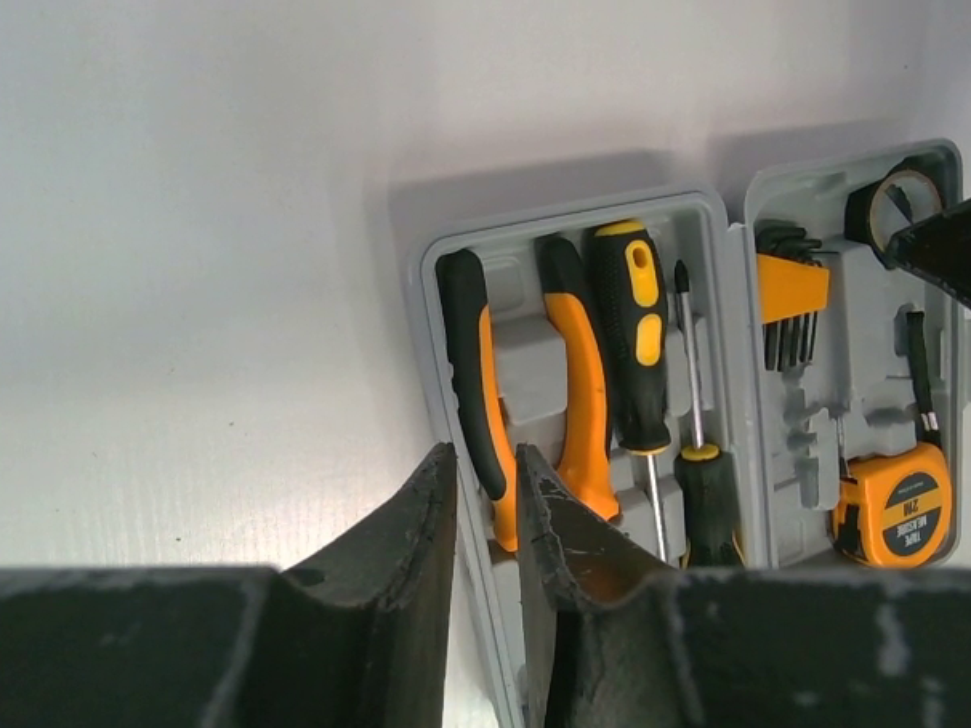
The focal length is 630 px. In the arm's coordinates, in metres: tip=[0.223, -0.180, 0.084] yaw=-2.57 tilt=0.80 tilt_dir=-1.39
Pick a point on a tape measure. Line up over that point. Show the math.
Tape measure: at (893, 513)
Spot straight below the gripper: (408, 407)
Error right in the image ≈ 0.218 m
Error up in the image ≈ -0.062 m
Image right, in the arm's axes = (cos(yaw), sin(yaw)) = (cos(-2.57), sin(-2.57)) = (-0.841, -0.541)
Image up, in the arm's axes = (-sin(yaw), cos(yaw)) = (0.541, -0.841)
Move = error right × image right + error up × image up = 0.218 × (-0.841, -0.541) + (-0.062) × (0.541, -0.841) = (-0.217, -0.066) m
New position = tip + move = (0.223, -0.180) + (-0.217, -0.066) = (0.006, -0.246) m
Length of the move = √((-0.217)² + (-0.066)²) = 0.227 m
Lined up to begin with (within 0.02 m)? 0.227 ≥ 0.02, so no
